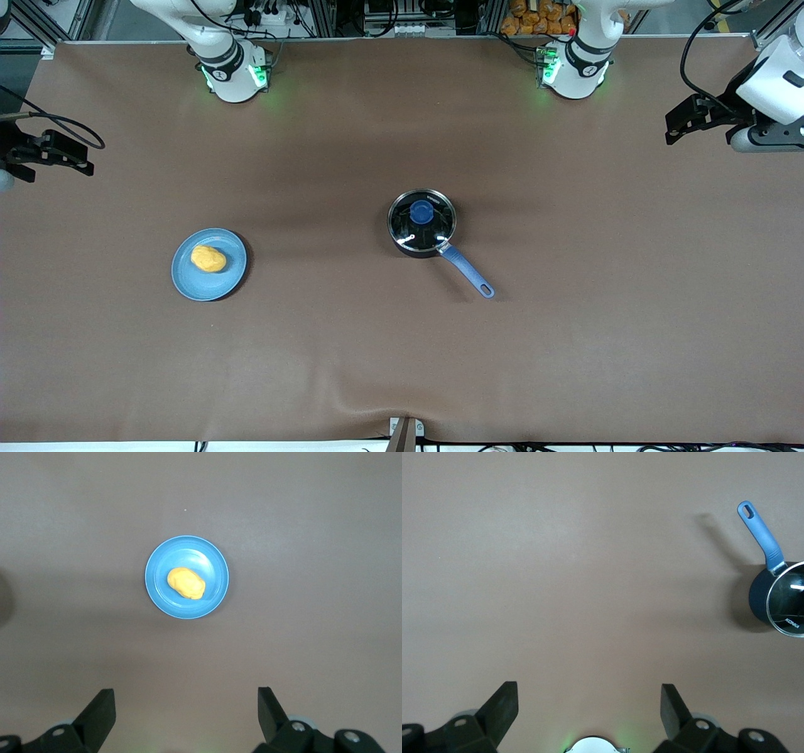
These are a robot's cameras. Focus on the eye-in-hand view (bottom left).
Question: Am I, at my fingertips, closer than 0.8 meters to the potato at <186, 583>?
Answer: Yep.

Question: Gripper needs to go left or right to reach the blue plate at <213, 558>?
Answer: Right.

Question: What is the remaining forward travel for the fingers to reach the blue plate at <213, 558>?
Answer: 0.417 meters.

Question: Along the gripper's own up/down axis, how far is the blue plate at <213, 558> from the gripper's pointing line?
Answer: 0.116 meters up.

